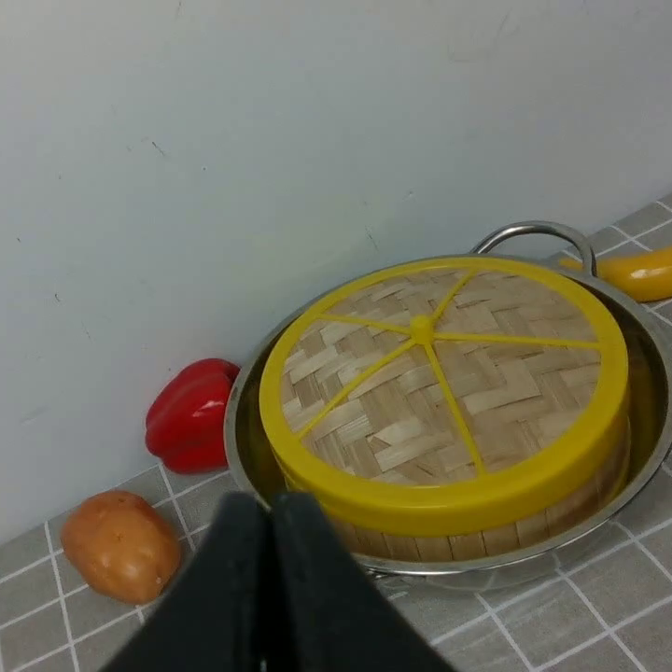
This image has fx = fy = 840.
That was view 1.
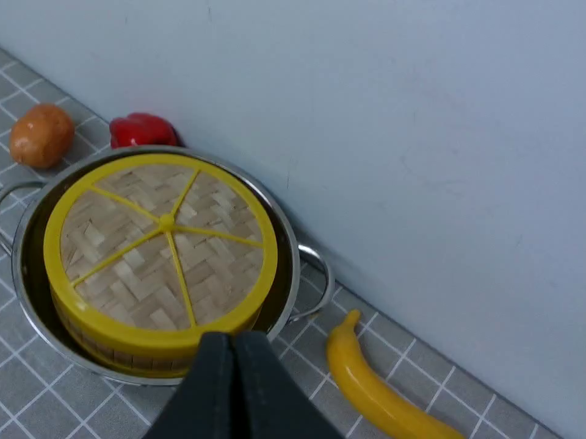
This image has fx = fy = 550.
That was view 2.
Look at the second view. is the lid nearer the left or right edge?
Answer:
left
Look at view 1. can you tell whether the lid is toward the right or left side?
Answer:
right
